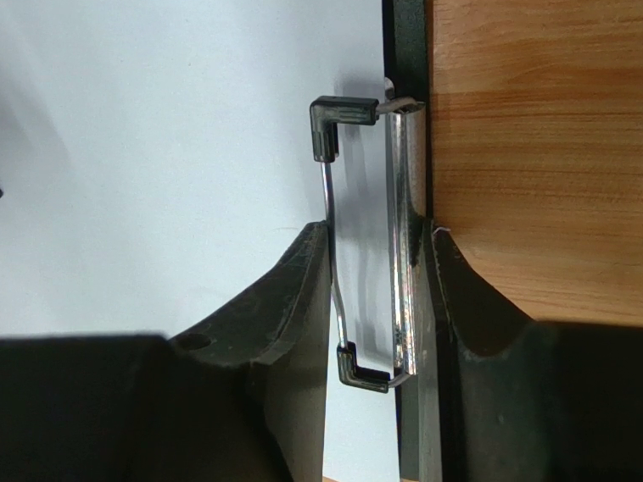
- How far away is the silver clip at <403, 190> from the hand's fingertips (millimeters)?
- 20 mm
